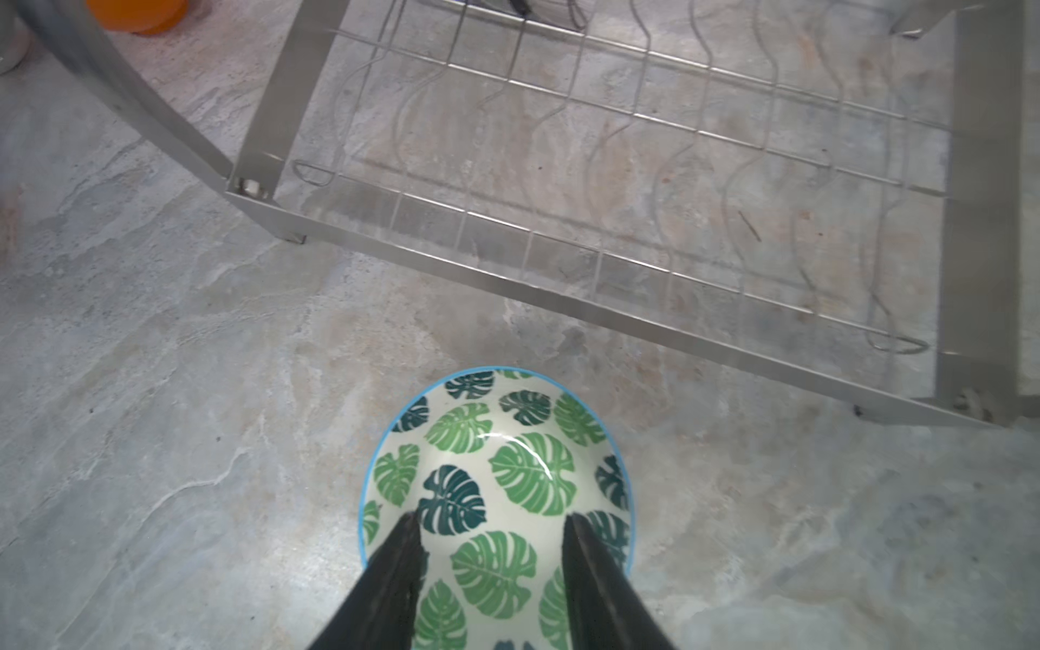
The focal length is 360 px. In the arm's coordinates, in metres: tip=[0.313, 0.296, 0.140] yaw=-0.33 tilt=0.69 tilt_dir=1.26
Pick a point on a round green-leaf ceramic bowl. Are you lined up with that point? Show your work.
Round green-leaf ceramic bowl: pixel (496, 454)
Spot straight below the gripper: (491, 466)
Gap right in the image: about 0.003 m
Gap up in the image: about 0.006 m
Image right, in the arm's axes = (cos(yaw), sin(yaw)) = (cos(-0.33), sin(-0.33)) = (0.946, -0.324)
Image up, in the arm's axes = (-sin(yaw), cos(yaw)) = (0.324, 0.946)
Move = gap right * image right + gap up * image up = 0.003 * (0.946, -0.324) + 0.006 * (0.324, 0.946) = (0.005, 0.005) m
New position = tip + move = (0.313, 0.296) + (0.005, 0.005) = (0.318, 0.301) m
Distance to move = sqrt(0.005^2 + 0.005^2) = 0.007 m
Lined up (within 0.02 m)? 0.007 < 0.02, so yes
